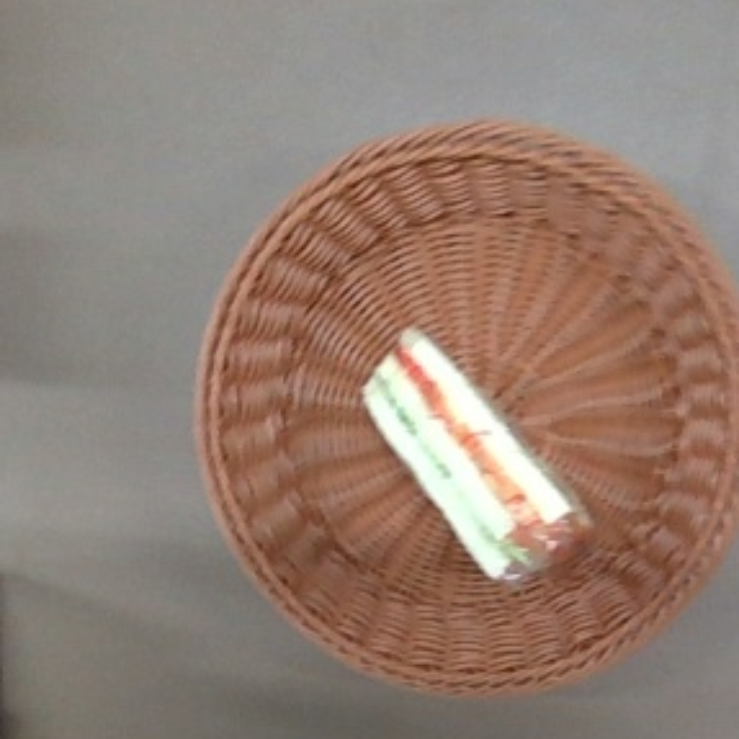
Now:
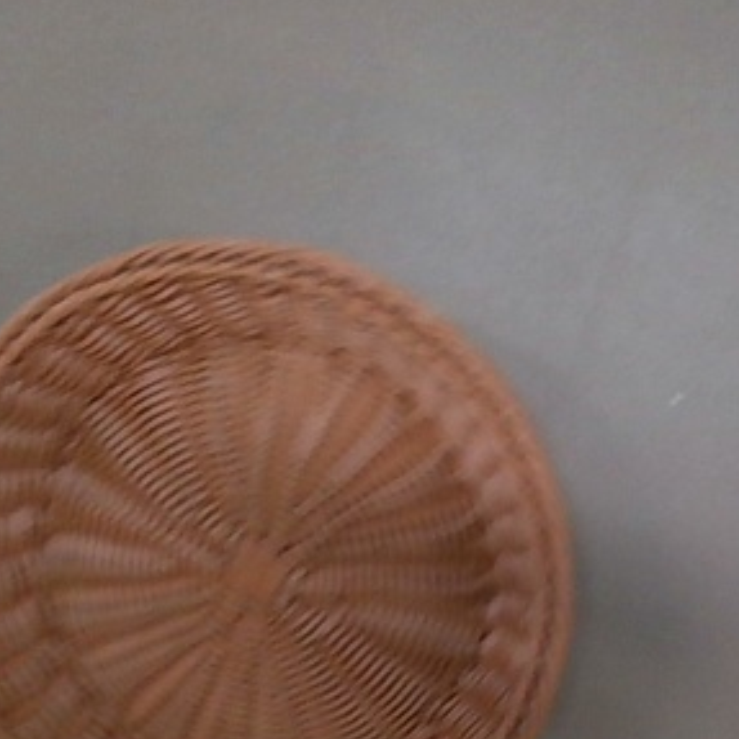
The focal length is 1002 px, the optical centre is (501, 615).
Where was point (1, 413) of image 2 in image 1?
[250, 327]
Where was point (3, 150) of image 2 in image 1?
[192, 114]
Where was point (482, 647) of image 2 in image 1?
[680, 439]
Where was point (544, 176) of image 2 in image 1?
[650, 20]
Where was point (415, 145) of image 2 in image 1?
[536, 20]
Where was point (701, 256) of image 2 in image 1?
out of view
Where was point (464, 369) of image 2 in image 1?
[633, 189]
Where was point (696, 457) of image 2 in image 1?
out of view
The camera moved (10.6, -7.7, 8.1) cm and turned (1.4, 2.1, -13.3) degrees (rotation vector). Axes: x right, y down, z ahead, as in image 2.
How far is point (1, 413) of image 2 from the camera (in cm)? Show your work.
Match in image 1: (250, 327)
Lens distortion: small
Without the rotation = (250, 327) rotated by (-1.4, -2.1, 13.3) degrees = (284, 297)
Disparity in x = 284 − 1 = 283 px
Pixels from centre = 284 − 501 = -217 px
Depth = (focal length × move right − pixels from centre × move ahead) ÷ disparity = (1002 × 10.6 − (-217) × 8.1) ÷ 283 = (10621.2 − (-1757.7)) ÷ 283 = 12378.9 ÷ 283 = 43.7 cm
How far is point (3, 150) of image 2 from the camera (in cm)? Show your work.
Match in image 1: (192, 114)
Lens distortion: small
Without the rotation = (192, 114) rotated by (-1.4, -2.1, 13.3) degrees = (277, 78)
Disparity in x = 277 − 3 = 274 px
Pixels from centre = 277 − 501 = -224 px
Depth = (focal length × move right − pixels from centre × move ahead) ÷ disparity = (1002 × 10.6 − (-224) × 8.1) ÷ 274 = (10621.2 − (-1814.4)) ÷ 274 = 12435.6 ÷ 274 = 45.4 cm
